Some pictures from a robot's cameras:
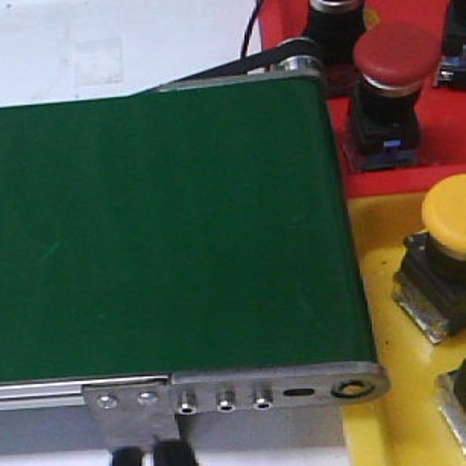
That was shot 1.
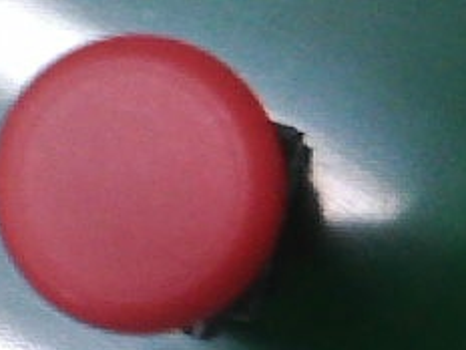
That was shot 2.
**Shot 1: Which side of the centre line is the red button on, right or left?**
right

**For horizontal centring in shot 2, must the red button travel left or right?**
right

